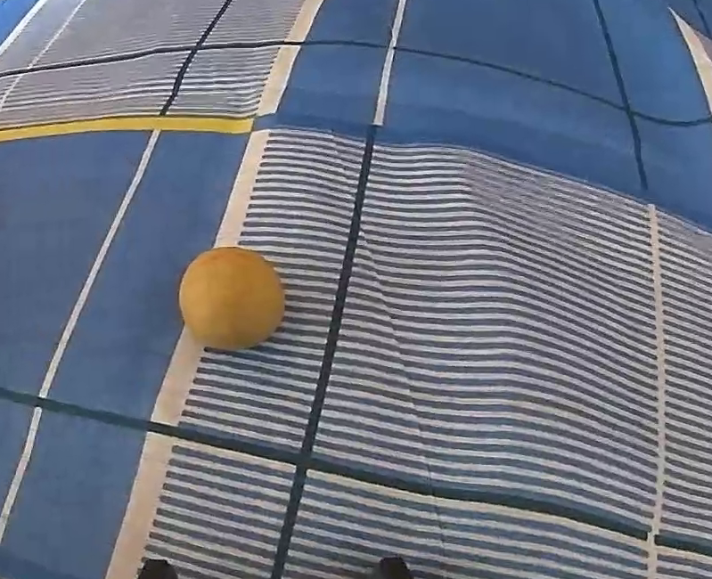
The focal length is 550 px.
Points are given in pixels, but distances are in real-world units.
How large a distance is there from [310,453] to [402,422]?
0.076ft

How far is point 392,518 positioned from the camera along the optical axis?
0.378 ft

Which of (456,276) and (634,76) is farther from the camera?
(634,76)

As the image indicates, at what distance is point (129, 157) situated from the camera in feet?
0.586

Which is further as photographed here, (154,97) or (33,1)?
(33,1)

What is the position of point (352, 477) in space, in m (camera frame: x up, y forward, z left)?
(-0.043, 0.121, 0.000)

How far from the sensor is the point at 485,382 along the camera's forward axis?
13.3 centimetres

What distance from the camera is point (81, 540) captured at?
0.368 ft

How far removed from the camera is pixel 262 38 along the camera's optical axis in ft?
0.685

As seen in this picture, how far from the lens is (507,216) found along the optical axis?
0.522 ft

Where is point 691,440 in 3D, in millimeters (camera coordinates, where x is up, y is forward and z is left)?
(-34, 124, -92)

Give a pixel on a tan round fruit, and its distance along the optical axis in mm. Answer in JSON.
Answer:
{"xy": [232, 297], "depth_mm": 128}

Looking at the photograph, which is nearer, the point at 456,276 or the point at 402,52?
the point at 456,276

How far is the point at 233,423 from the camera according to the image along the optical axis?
0.129m

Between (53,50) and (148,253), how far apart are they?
15.8cm

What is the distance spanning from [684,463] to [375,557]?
8.6cm

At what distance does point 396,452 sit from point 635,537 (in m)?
0.064

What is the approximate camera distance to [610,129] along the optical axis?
0.180 meters
